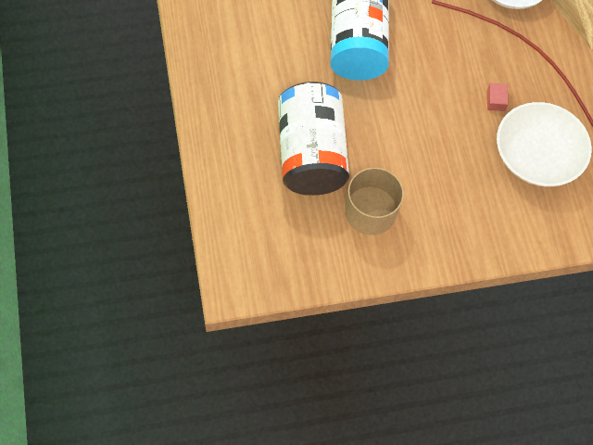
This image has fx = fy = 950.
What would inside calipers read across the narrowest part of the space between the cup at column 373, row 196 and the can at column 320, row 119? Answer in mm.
6
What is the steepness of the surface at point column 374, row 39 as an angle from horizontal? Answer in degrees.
25
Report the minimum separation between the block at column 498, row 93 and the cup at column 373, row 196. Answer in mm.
169
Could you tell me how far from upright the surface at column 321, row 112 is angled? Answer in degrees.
76
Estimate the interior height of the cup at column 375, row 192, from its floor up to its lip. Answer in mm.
44
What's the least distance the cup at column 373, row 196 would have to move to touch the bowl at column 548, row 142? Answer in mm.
129
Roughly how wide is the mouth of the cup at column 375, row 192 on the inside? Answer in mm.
58
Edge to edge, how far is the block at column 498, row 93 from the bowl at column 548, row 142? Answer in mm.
16
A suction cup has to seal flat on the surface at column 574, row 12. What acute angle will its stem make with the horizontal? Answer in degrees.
2
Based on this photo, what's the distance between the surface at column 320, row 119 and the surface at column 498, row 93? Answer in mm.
237
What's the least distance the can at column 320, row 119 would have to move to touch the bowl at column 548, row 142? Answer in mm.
175
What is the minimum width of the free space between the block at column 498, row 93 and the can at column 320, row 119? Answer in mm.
180
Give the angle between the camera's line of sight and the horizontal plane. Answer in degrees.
66
